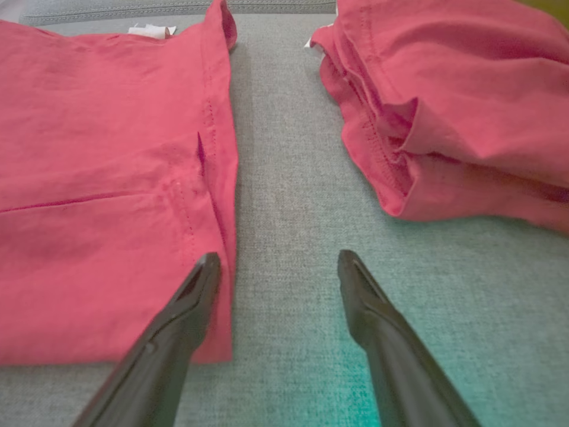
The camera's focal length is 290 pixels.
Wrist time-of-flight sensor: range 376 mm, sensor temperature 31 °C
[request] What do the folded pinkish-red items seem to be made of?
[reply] Soft woven or knitted fabric
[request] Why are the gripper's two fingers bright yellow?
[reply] They aren't yellow; the two gripper fingers are dark grey or black.
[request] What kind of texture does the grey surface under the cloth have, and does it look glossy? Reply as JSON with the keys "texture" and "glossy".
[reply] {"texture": "woven", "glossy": false}
[request] which of the hem near (386, 168) and point (282, 390) does the camera see from farther away
[reply] the hem near (386, 168)
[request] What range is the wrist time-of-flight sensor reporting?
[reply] The wrist time-of-flight sensor is reporting a range of 376 mm.
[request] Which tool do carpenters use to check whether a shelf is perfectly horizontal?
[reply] A spirit level
[request] Relative to point (426, 256), how far back does point (194, 49) sit in cm?
[reply] 6.4 cm
